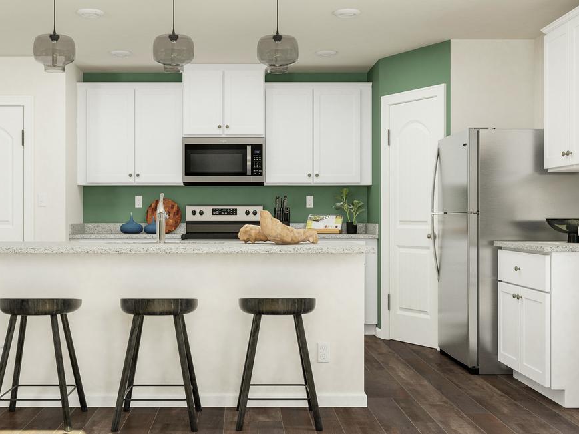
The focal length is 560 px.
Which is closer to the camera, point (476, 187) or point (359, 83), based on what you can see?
point (476, 187)

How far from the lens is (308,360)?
2.80m

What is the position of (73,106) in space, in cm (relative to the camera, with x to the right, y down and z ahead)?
(-201, -103, 525)

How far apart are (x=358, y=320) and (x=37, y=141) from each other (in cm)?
351

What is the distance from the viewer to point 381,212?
502 cm

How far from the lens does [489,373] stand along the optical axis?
380 cm

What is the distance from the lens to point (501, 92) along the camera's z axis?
14.9 ft

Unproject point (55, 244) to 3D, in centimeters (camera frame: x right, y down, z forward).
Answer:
(-137, 16, 329)

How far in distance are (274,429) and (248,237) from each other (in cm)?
106

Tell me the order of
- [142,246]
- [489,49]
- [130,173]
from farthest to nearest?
1. [130,173]
2. [489,49]
3. [142,246]

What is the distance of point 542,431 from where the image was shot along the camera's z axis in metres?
2.75

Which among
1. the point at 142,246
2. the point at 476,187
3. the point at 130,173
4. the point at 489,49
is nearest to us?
the point at 142,246

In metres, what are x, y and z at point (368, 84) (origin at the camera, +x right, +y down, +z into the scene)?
(0.74, -1.25, 5.31)

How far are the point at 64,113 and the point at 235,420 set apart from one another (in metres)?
3.40

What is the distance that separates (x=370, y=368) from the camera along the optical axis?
3.95m

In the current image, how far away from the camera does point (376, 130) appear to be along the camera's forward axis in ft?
17.0

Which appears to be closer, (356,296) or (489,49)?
(356,296)

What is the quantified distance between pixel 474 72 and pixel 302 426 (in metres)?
3.15

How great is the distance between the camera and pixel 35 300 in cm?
275

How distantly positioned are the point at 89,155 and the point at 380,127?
2.74 m

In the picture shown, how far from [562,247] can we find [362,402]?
4.62ft

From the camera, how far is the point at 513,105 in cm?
452

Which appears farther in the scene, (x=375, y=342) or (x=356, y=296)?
(x=375, y=342)
